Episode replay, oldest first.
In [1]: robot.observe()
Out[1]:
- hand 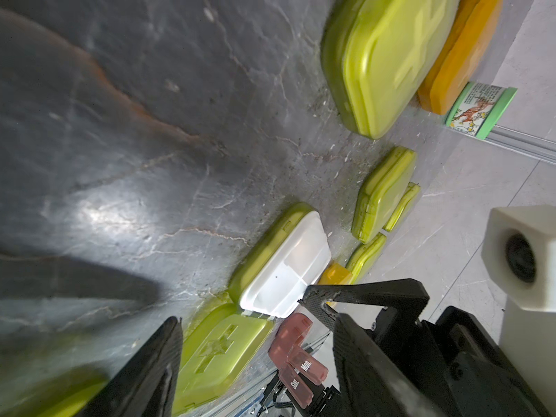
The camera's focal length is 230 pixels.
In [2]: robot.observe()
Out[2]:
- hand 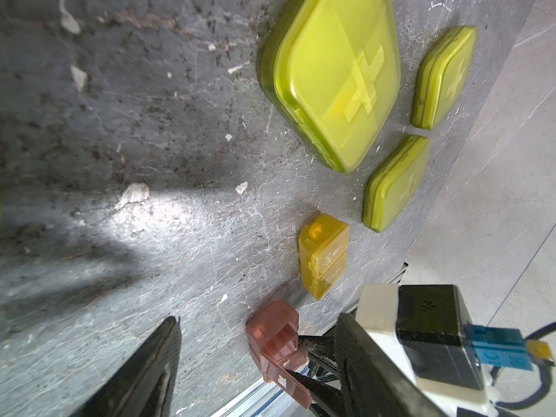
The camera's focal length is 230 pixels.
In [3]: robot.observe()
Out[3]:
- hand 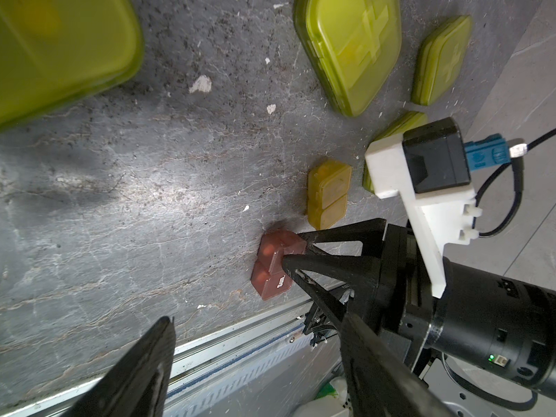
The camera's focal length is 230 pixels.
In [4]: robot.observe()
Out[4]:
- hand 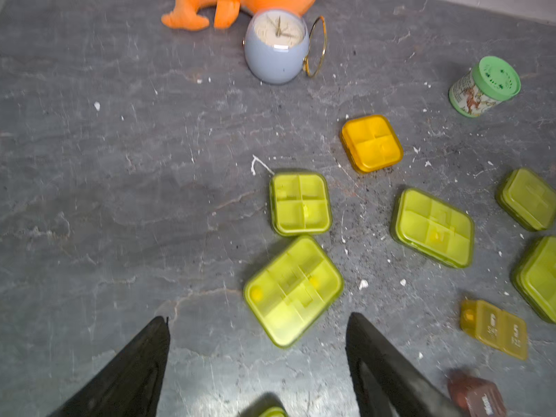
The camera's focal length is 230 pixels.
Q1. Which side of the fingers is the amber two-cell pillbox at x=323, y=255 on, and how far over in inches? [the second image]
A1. 1.8 inches right

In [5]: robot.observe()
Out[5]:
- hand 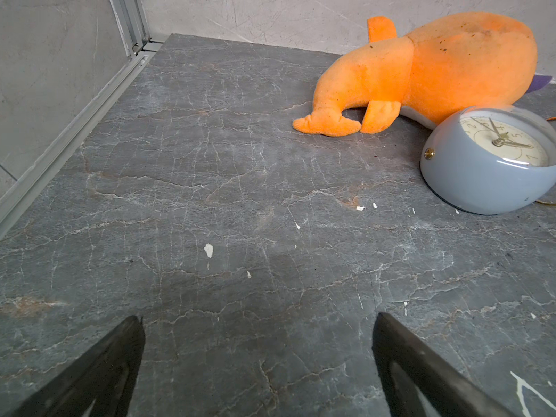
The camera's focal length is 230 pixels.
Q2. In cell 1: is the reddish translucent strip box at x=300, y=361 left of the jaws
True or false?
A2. False

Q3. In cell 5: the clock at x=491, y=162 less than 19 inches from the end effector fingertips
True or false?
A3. True

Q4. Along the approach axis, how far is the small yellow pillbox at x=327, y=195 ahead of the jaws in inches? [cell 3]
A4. 4.8 inches

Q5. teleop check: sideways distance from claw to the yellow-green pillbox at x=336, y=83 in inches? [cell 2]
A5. 1.4 inches right

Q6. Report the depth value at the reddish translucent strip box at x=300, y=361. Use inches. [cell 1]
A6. 9.8 inches

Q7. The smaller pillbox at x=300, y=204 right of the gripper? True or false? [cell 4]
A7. True

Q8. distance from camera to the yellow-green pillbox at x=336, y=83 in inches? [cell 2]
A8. 4.1 inches

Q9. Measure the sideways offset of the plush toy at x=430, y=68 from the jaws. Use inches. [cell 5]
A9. 6.5 inches right

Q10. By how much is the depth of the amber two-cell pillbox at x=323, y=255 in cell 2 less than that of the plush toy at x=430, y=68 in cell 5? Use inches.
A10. 2.2 inches

